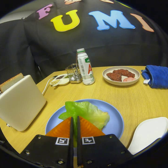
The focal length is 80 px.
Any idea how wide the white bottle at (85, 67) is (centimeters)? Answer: 5.7 centimeters or so.
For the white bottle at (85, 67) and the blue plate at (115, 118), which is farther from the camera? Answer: I'd go with the white bottle.
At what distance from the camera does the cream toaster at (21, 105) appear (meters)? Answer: It's 0.205 meters away.
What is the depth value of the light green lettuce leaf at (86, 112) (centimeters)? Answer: Estimated at 15.5 centimeters.
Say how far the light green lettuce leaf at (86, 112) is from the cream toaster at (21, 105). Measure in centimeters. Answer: They're about 22.0 centimeters apart.
